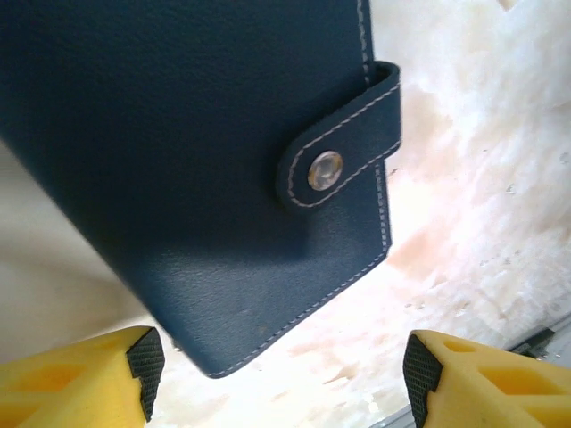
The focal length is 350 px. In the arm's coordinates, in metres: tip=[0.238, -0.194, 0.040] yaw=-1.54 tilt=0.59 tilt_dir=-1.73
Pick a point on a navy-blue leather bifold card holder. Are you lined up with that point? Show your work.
Navy-blue leather bifold card holder: at (212, 137)
Going straight down, the gripper lands at: (262, 318)
Error right in the picture ≈ -0.010 m
Error up in the picture ≈ 0.056 m
Picture right, in the arm's axes = (cos(yaw), sin(yaw)) = (cos(-1.54), sin(-1.54)) = (0.031, -1.000)
Picture up, in the arm's axes = (-sin(yaw), cos(yaw)) = (1.000, 0.031)
Move = error right * picture right + error up * picture up = -0.010 * (0.031, -1.000) + 0.056 * (1.000, 0.031) = (0.056, 0.012) m
New position = tip + move = (0.238, -0.194) + (0.056, 0.012) = (0.294, -0.182) m
Distance to move = sqrt(0.056^2 + 0.012^2) = 0.057 m
Lined up (within 0.02 m)? 0.057 >= 0.02, so no
